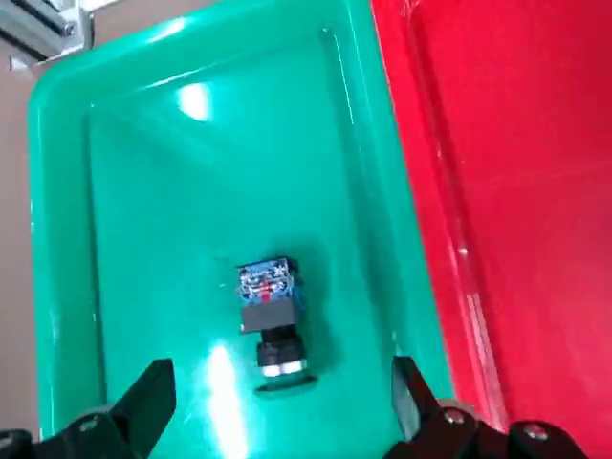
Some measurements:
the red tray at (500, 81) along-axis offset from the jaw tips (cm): 9
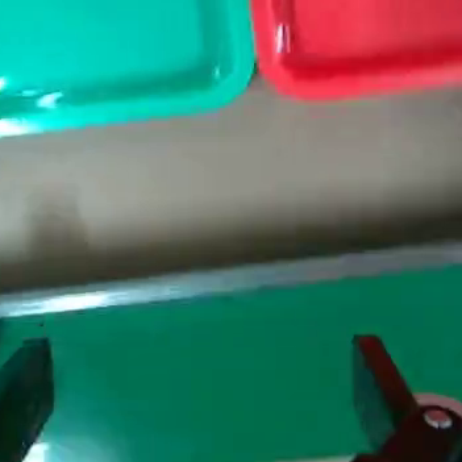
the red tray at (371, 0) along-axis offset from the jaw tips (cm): 21
